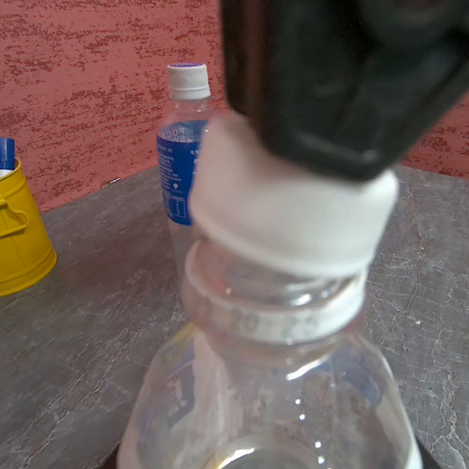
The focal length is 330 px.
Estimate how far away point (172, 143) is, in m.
0.254
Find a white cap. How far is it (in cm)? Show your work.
Location: (187, 77)
Endpoints: (167, 81), (208, 81)
Size in pixels = 208 - 167 = 41 px
Actual size ~ 3.0 cm
Depth = focal length * actual size / size in pixels = 330 * 3.0 / 41 = 24.1 cm
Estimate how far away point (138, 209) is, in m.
0.507
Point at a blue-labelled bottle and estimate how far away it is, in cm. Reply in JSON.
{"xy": [187, 114], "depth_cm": 25.8}
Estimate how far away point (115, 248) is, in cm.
42.3
